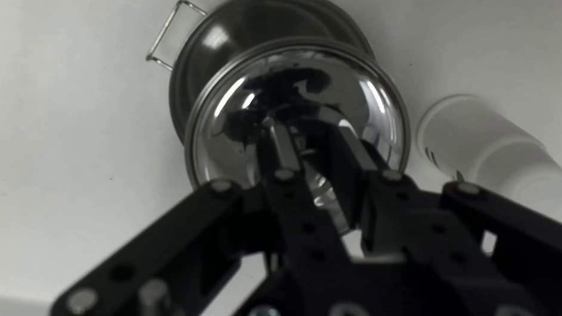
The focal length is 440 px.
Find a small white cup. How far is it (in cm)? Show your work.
Location: (488, 148)
Edge pixels: (427, 110), (560, 207)
Span in the image = √((560 - 427)² + (207 - 110)²) = 165 px
Physical span ≈ 7.9 cm
Depth = focal length · physical span / span in the image = 440 · 7.9 / 165 = 21.1 cm
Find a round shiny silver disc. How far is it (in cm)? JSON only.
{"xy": [217, 141], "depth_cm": 17.7}
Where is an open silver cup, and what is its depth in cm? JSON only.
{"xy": [258, 19], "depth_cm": 21.0}
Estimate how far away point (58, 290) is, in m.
0.276
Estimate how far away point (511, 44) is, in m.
0.239
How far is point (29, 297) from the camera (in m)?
0.277
